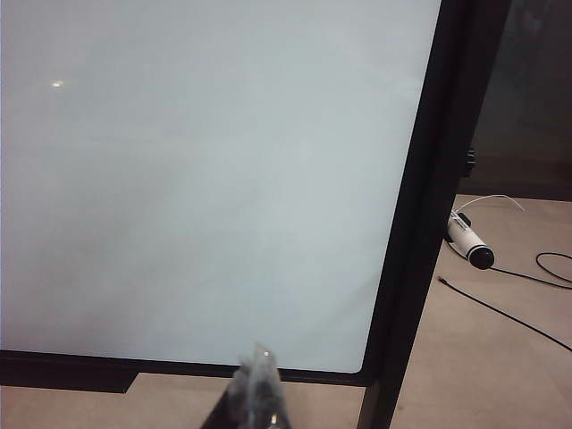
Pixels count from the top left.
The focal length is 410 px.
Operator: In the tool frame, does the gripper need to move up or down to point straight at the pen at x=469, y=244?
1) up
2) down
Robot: 2) down
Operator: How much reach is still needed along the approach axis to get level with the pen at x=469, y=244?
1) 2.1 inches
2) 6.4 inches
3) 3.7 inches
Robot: 2) 6.4 inches
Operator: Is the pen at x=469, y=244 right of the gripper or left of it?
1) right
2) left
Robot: 1) right
